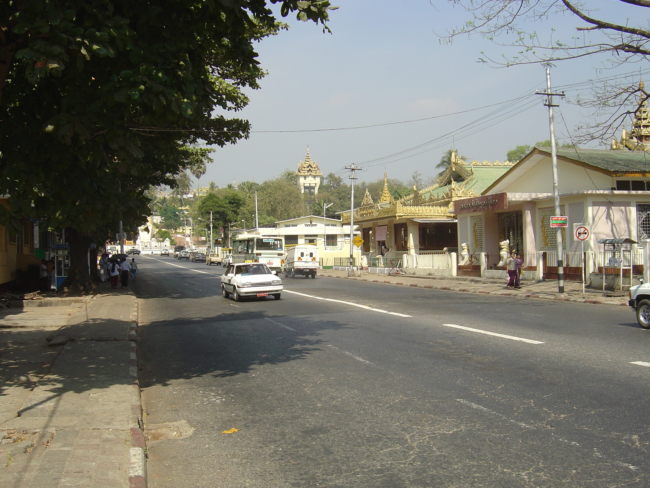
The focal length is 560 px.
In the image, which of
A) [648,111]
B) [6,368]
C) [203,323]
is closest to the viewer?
[6,368]

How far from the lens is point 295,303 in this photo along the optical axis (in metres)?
19.3

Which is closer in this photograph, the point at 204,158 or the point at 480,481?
the point at 480,481

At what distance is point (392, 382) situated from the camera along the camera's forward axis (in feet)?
24.8

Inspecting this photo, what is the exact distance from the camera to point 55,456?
16.1 feet

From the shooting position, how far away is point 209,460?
5.12 metres

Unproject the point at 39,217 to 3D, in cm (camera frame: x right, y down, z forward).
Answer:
(-382, -35, 751)

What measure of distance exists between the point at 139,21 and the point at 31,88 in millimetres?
2180

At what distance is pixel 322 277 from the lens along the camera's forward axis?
39.3 meters

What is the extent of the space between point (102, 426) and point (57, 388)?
6.81 ft

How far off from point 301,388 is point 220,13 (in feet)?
16.1

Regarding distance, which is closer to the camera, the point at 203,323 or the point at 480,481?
the point at 480,481

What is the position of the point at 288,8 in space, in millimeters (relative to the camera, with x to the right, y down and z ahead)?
(-442, -2833, 6753)

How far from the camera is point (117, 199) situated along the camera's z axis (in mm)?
7496

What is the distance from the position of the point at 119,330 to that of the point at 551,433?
9962mm

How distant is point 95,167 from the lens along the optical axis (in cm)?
835

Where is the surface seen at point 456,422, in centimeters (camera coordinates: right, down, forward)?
(135, 184, 575)

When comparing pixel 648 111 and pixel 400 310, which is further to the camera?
pixel 648 111

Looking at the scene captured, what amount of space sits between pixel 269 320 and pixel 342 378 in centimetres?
714

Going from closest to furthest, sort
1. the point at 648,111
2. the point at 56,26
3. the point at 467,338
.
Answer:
the point at 56,26
the point at 467,338
the point at 648,111

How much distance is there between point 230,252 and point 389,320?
5145cm

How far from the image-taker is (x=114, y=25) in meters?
5.98

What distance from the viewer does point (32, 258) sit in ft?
86.6
